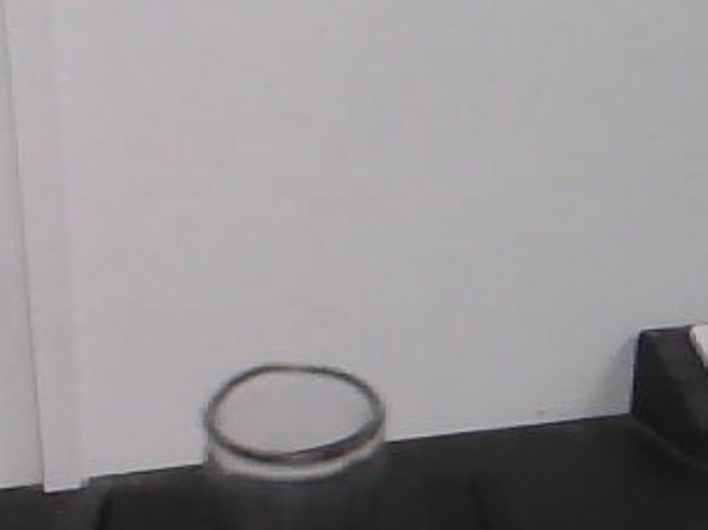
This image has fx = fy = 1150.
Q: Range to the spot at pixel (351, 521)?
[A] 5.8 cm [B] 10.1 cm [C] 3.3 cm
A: B
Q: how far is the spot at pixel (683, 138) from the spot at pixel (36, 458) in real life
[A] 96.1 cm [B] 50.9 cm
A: B
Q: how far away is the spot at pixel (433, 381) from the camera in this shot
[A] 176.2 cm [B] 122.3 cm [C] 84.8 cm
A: C
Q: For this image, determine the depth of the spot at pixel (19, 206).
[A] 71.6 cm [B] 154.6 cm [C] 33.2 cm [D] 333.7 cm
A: A
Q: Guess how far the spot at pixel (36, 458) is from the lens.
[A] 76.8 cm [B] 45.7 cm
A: A
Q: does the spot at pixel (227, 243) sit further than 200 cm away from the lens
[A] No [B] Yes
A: A
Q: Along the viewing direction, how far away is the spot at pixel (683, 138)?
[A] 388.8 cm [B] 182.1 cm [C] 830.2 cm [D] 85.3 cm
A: D
